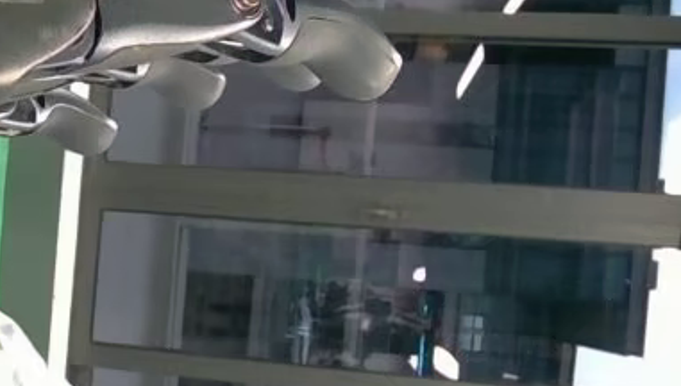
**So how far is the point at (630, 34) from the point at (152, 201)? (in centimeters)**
~145.1 centimeters

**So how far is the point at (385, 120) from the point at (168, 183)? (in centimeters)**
~68.7 centimeters

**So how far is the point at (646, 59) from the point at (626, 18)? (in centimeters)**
~12.8 centimeters

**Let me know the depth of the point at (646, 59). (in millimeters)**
~2383 millimeters

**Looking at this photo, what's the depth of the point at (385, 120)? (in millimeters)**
~2410 millimeters

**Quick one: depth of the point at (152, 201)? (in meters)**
~2.383 meters

